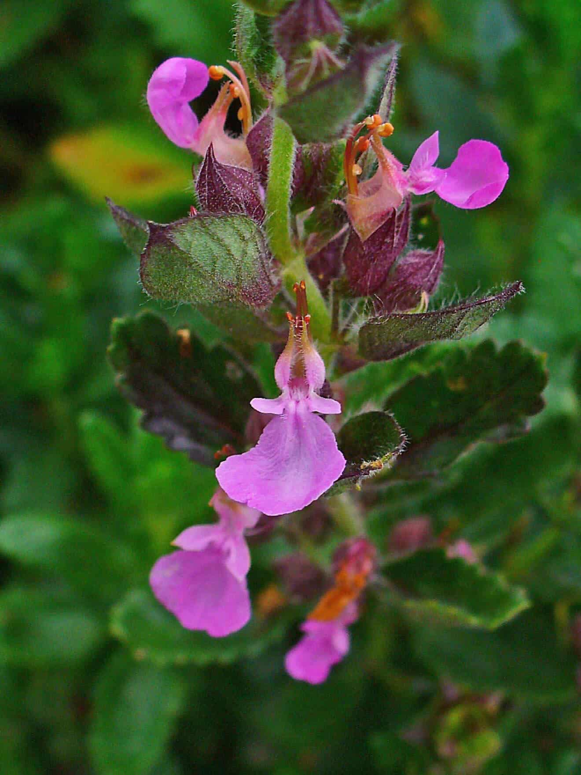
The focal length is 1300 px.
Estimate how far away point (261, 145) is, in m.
0.090
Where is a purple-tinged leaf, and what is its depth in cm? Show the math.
Position in the image: (428, 325)
Endpoints: (358, 347), (523, 290)
Apparent span = sqrt((523 - 358)^2 + (347 - 290)^2) = 175 px
Physical span ≈ 1.2 cm
Depth = focal length * physical span / apparent span = 1300 * 1.2 / 175 = 8.9 cm
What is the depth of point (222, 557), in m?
0.100
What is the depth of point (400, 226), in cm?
9.2
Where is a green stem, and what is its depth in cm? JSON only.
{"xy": [280, 191], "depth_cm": 8.7}
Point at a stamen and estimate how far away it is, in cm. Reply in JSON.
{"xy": [235, 90], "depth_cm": 9.3}
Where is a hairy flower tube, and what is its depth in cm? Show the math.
Position in the image: (288, 433)
Endpoints: (272, 515), (302, 282)
Apparent span = sqrt((302 - 272)^2 + (515 - 282)^2) = 235 px
Physical span ≈ 1.5 cm
Depth = focal length * physical span / apparent span = 1300 * 1.5 / 235 = 8.3 cm
